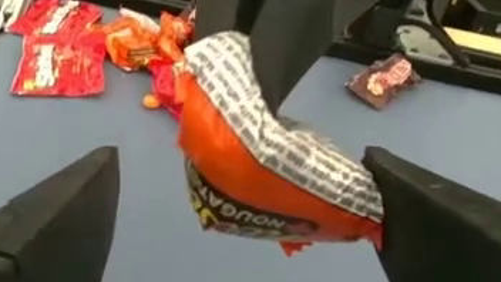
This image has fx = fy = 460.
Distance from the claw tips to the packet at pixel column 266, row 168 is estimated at 2.7 cm.
